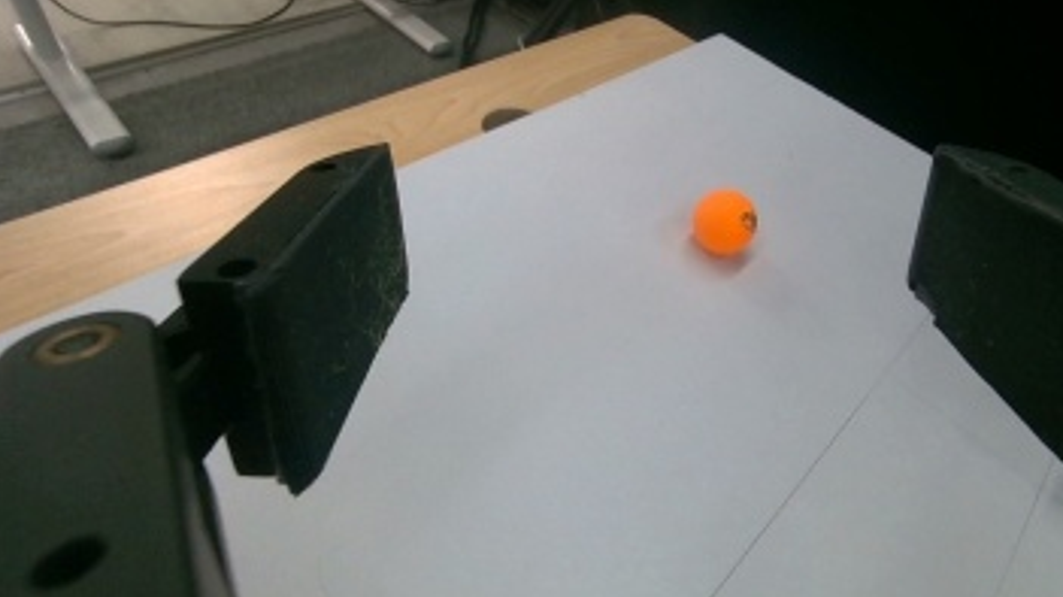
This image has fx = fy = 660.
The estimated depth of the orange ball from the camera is three hundred ninety-four millimetres.
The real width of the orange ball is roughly thirty-six millimetres.
